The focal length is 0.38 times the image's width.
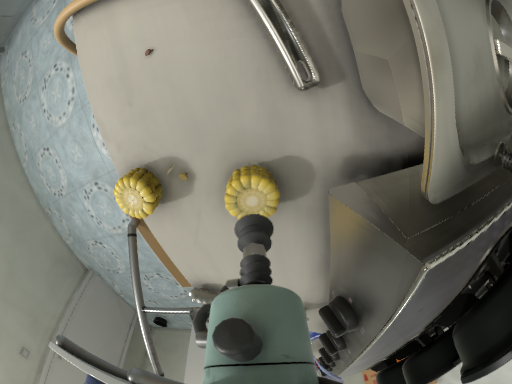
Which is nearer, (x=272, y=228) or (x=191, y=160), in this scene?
(x=272, y=228)

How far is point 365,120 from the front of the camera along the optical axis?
0.143m

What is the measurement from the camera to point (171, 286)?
1512mm

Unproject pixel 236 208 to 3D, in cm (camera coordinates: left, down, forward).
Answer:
(1.5, 1.3, 15.4)

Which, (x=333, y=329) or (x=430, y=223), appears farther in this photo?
(x=333, y=329)

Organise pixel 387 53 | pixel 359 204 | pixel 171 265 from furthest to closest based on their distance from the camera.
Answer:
pixel 171 265
pixel 359 204
pixel 387 53

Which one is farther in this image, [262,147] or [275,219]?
[275,219]

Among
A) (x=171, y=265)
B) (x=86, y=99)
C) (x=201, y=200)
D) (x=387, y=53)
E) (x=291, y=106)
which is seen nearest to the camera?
(x=387, y=53)

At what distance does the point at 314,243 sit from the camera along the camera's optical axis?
8.23 inches

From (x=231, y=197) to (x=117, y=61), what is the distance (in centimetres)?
15.6

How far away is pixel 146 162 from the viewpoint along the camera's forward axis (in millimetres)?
156

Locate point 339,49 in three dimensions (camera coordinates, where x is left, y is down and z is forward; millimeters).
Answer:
(-66, -112, 115)

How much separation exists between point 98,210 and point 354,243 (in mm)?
1567

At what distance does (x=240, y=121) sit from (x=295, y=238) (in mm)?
132

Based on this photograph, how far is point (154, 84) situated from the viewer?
0.407 ft

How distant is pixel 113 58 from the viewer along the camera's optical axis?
0.350 feet

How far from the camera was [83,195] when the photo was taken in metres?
1.034

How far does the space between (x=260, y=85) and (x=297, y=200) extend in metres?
0.106

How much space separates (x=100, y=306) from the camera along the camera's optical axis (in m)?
1.360

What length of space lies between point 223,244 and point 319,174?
123 mm

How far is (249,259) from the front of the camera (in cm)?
9.3

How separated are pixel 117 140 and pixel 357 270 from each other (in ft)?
0.755

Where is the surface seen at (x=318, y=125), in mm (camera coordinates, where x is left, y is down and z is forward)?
(-51, -54, 146)
